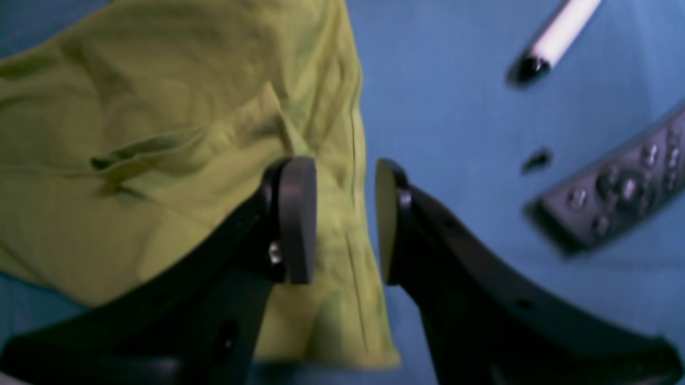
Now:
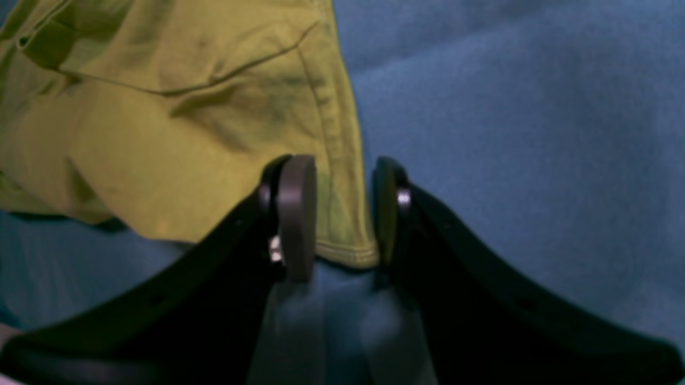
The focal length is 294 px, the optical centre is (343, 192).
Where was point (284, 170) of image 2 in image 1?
on the gripper
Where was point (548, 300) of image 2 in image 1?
on the gripper
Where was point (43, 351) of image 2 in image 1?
on the gripper
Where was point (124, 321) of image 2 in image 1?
on the gripper
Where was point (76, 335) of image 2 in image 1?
on the gripper
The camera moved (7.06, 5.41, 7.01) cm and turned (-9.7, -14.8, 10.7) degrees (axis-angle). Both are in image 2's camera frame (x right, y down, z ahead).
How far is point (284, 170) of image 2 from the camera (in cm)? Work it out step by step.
Same point in image 1: it moves with the camera, so can't triangulate
Estimated depth ≈ 9.2 cm
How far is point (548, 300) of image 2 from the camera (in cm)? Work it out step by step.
Same point in image 1: it moves with the camera, so can't triangulate
Estimated depth ≈ 5.5 cm
